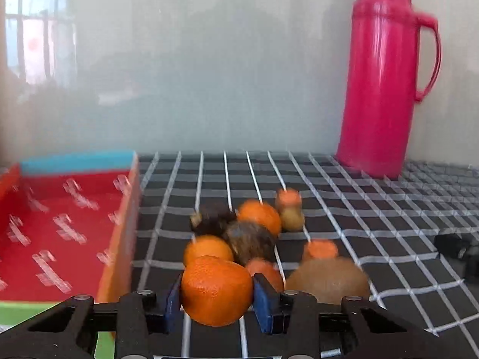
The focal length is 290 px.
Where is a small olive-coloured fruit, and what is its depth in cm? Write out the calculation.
Position in the image: (293, 218)
Edge pixels: (291, 206), (293, 231)
Span in the image = sqrt((293 - 291)^2 + (231 - 206)^2) = 25 px
Physical span: about 2.6 cm
Distance = focal length * physical span / span in the image = 290 * 2.6 / 25 = 30.2 cm
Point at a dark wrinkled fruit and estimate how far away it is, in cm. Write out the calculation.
Position in the image: (212, 218)
Edge pixels: (190, 219), (235, 219)
Span in the image = 235 - 190 = 45 px
Physical span: about 4.2 cm
Distance = focal length * physical span / span in the image = 290 * 4.2 / 45 = 27.1 cm
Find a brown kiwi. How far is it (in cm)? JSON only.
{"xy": [331, 279], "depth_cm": 17.4}
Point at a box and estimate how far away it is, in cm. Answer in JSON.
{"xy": [45, 233], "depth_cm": 27.2}
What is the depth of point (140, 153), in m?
0.53
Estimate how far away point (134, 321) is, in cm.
7.9
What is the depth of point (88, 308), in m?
0.09
